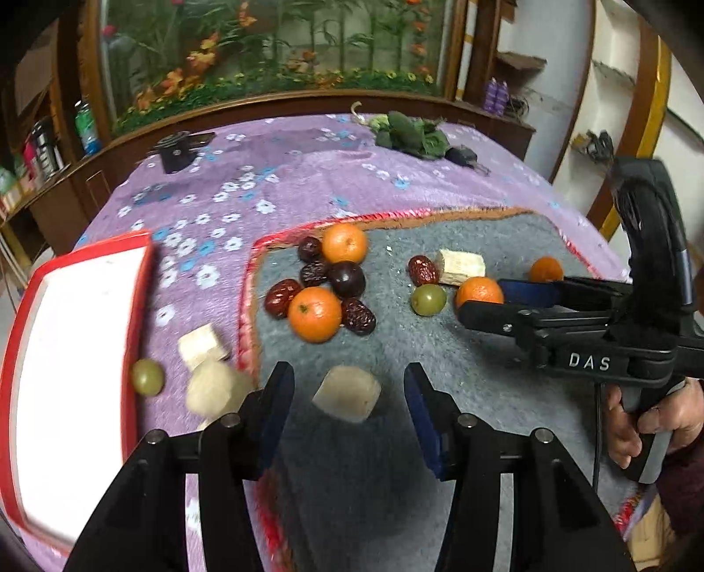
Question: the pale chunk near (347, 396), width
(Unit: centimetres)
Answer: Around 3.0 cm, I'd say.

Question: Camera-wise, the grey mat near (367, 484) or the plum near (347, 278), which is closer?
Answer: The grey mat, it seems.

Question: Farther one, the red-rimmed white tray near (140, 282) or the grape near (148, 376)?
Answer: the red-rimmed white tray

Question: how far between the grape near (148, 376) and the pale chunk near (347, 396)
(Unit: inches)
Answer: Around 5.2 in, point to point.

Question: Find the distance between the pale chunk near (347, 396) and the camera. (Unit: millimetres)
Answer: About 131 mm from the camera.

